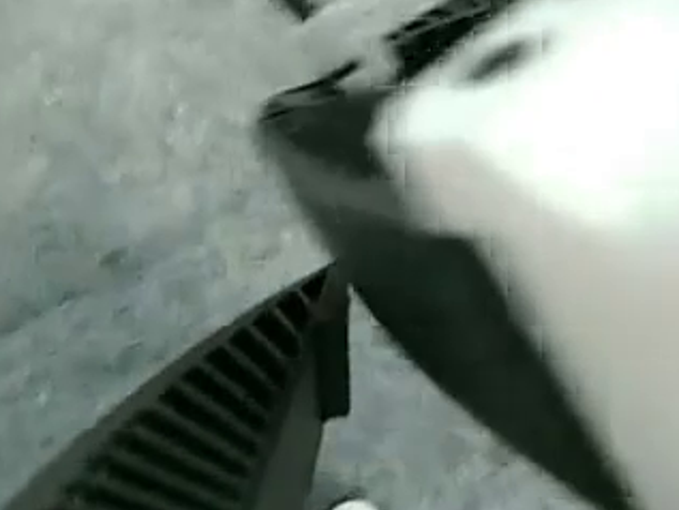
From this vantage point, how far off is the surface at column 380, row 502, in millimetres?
About 204 millimetres

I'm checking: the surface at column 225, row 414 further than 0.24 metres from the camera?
No

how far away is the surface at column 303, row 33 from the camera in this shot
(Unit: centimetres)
About 24.3 centimetres

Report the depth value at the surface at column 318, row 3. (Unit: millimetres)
About 245 millimetres

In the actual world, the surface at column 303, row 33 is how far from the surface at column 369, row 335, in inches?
About 3.2 inches

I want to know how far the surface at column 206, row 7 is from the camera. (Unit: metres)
About 0.248 metres

